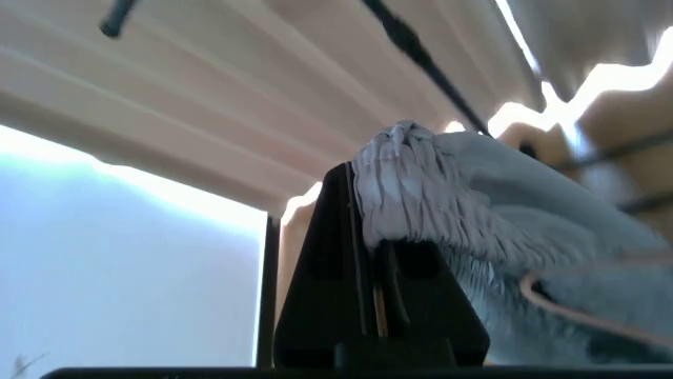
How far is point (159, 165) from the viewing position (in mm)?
1384

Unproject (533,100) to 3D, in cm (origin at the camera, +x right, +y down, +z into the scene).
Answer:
(61.7, -26.4, 102.7)

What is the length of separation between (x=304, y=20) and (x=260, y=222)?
3.771 ft

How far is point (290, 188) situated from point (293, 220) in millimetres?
272

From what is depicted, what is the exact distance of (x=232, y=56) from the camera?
2.895 feet

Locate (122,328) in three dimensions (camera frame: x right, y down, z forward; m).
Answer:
(-0.735, 0.501, 1.197)

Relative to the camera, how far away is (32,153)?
1.10 meters

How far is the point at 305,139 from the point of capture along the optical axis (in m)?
1.25

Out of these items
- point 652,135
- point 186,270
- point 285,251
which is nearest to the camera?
point 652,135

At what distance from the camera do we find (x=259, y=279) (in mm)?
1669

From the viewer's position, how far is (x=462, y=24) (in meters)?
0.81

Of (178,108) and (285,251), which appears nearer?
(178,108)

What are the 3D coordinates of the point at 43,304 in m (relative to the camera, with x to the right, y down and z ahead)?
(-0.891, 0.366, 1.054)

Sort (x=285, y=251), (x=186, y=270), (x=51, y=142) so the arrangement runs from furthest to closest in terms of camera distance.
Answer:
(x=285, y=251) > (x=186, y=270) > (x=51, y=142)

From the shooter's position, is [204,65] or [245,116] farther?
[245,116]

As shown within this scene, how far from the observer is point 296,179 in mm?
1531

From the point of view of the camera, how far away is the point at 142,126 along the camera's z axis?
1.15 metres

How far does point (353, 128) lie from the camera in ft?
3.91

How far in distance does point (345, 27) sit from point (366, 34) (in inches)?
2.13

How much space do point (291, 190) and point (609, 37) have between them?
1.23 meters

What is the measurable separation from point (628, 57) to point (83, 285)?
1.76m

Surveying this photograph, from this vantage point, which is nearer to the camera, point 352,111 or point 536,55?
point 536,55

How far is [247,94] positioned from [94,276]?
0.83 meters
